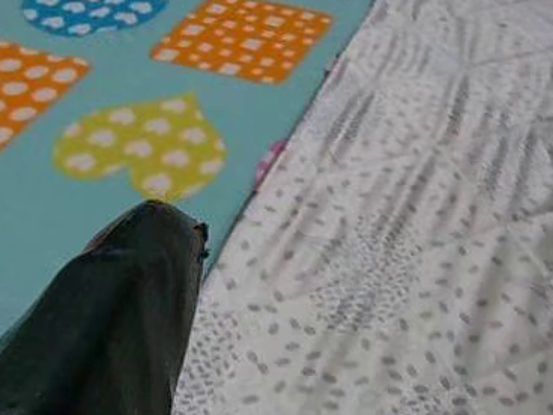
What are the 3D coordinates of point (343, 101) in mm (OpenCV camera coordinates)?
(59, -93, 535)

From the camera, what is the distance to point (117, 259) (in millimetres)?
77

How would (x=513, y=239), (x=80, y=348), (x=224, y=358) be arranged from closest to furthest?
(x=80, y=348)
(x=224, y=358)
(x=513, y=239)

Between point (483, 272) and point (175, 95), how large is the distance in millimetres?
298

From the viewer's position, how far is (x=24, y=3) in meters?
0.639

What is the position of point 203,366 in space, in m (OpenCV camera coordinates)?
(-0.041, 0.091, 0.361)

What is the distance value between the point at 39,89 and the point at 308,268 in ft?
0.953

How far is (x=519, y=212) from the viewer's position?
17.39 inches

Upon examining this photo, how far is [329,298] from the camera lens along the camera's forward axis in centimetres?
39.4

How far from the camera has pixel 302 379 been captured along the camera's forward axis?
13.92 inches

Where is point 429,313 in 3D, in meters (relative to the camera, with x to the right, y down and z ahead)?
(0.098, 0.068, 0.382)

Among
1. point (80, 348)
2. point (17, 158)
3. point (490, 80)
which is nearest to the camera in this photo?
point (80, 348)

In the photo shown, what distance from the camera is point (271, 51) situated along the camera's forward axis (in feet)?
1.924

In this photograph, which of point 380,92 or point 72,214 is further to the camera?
point 380,92

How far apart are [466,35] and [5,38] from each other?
1.452 ft

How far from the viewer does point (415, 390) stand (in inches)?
13.65

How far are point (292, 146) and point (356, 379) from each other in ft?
0.681

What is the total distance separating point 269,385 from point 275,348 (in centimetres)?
2.5

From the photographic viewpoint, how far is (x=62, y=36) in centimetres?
60.1

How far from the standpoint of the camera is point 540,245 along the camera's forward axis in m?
0.419

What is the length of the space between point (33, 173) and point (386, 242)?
26.1 centimetres

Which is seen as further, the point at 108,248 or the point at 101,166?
the point at 101,166

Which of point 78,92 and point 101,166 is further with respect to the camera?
point 78,92
